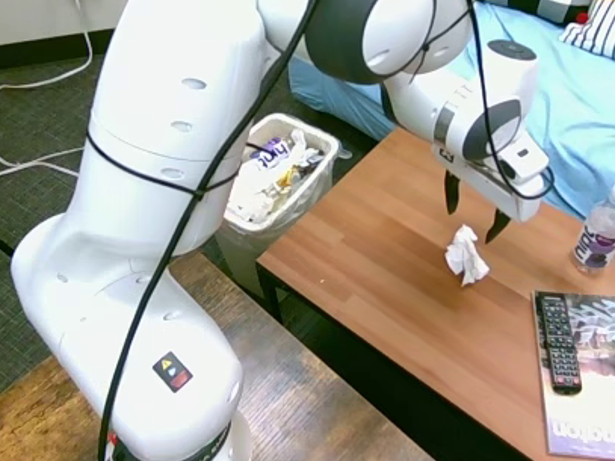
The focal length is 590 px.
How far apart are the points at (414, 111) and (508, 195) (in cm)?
21.5
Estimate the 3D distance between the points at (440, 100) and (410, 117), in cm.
5.0
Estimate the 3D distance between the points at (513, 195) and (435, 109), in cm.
20.7
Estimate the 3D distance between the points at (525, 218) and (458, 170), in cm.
13.5
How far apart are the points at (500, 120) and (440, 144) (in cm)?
8.3
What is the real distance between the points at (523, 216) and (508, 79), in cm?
22.2
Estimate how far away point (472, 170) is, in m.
0.915
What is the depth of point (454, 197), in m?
0.994
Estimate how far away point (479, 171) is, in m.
0.902
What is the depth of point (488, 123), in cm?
72.4
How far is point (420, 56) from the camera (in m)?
0.550
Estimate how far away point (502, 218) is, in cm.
91.2
